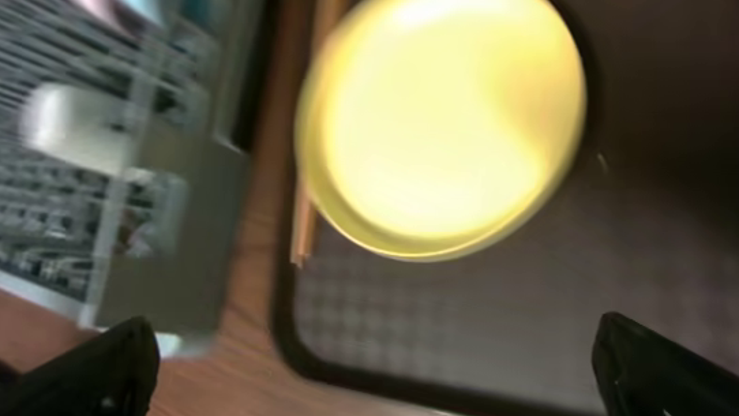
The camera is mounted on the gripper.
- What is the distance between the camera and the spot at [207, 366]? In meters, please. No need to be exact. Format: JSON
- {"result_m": 0.36}
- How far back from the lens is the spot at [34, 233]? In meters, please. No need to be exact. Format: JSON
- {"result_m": 0.50}
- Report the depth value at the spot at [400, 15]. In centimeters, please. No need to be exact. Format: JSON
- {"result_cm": 31}
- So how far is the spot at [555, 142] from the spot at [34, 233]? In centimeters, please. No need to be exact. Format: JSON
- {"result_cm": 55}
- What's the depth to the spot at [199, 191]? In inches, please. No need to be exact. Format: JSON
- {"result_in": 13}
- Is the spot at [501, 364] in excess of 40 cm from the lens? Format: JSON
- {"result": false}
